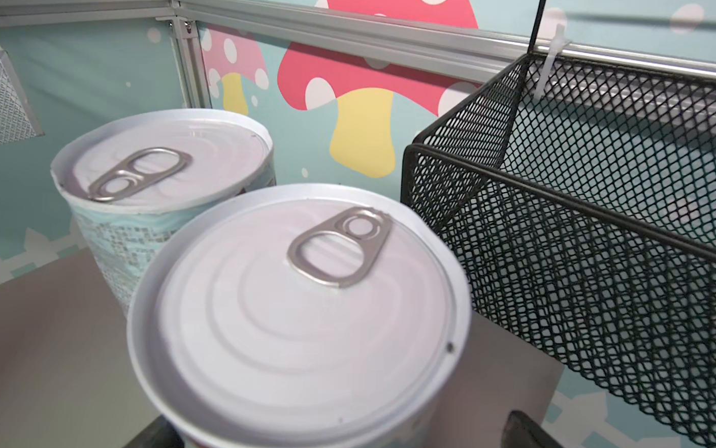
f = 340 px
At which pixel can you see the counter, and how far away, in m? 21,373, 0.12 m
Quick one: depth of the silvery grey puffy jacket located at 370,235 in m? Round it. This photo doesn't show any silvery grey puffy jacket.
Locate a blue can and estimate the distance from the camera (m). 300,351, 0.07 m
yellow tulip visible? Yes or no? no
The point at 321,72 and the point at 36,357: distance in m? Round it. 0.39 m
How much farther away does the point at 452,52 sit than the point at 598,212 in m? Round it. 0.17 m
